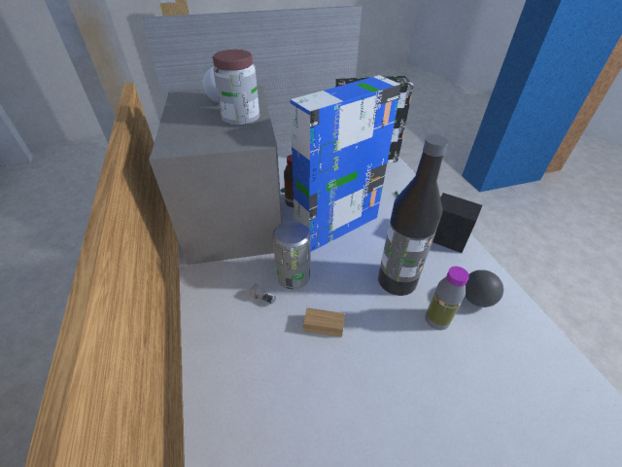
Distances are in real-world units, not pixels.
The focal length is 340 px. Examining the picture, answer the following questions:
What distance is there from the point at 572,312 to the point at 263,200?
170.0cm

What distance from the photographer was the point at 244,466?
44.6cm

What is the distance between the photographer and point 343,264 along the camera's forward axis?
2.302 ft

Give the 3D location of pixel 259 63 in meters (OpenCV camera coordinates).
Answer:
(-0.167, -0.546, 1.100)

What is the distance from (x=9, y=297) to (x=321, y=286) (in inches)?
70.65

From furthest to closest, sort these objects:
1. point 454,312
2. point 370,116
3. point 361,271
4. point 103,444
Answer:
point 361,271 > point 370,116 > point 454,312 > point 103,444

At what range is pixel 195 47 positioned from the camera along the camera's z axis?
1.019m

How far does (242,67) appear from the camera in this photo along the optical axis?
1.799 ft

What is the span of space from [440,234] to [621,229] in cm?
204.8

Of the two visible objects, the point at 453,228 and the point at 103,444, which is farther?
the point at 453,228

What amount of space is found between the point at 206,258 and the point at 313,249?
0.221 meters

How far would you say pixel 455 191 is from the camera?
2.301 m

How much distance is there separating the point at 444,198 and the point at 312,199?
28.9 cm

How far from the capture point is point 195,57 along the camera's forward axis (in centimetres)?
103.8

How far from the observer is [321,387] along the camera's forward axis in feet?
1.705

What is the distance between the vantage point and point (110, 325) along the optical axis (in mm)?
386

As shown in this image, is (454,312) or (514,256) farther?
(514,256)

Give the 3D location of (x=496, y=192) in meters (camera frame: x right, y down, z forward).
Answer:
(1.244, -0.278, 2.296)

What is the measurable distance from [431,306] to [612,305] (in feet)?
5.417

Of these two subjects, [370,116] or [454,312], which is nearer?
[454,312]

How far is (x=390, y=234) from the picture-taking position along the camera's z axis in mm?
576

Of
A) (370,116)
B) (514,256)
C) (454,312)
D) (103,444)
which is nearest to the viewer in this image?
(103,444)

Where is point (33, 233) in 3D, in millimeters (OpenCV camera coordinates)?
(-1604, 3, 1975)
